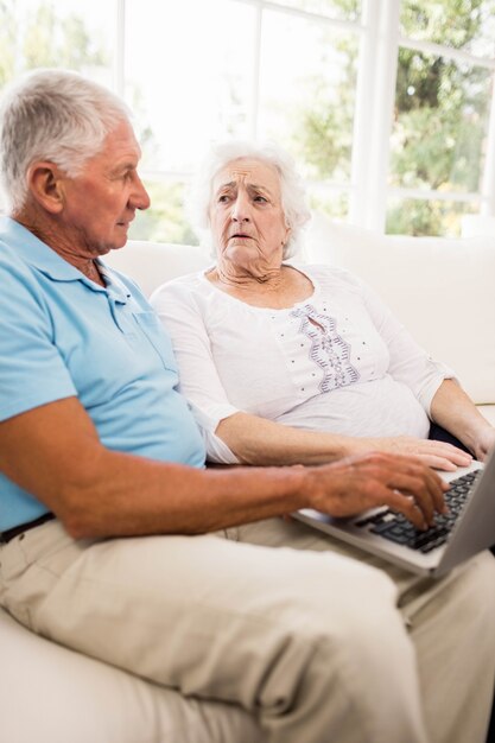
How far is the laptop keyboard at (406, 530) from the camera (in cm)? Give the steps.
Edges: (355, 527), (480, 471)
Actual size ≈ 19.0 cm
Apparent size = √((480 - 355)² + (527 - 471)²) = 137 px
Focal length ≈ 680 px
Depth = focal length × actual size / apparent size = 680 × 19.0 / 137 = 94.3 cm
